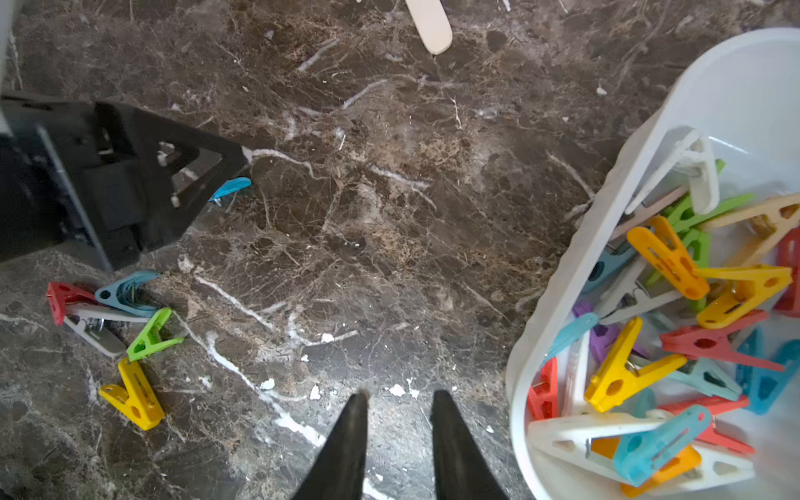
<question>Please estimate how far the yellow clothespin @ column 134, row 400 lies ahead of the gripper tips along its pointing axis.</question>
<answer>0.083 metres in the pointing direction.</answer>
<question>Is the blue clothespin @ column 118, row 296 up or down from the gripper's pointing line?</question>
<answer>Move the gripper down.</answer>
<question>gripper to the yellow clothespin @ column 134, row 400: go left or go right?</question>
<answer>Going by the photo, left.</answer>
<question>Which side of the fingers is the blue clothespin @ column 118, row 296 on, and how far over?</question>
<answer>Maybe 0.231 metres left.</answer>
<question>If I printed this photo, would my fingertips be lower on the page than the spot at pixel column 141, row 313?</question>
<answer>Yes.</answer>
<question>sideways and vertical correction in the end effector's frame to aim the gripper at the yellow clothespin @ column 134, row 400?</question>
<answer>Go 0.208 metres left and 0.109 metres down.</answer>
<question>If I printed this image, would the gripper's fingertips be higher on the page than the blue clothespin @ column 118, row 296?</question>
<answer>No.</answer>
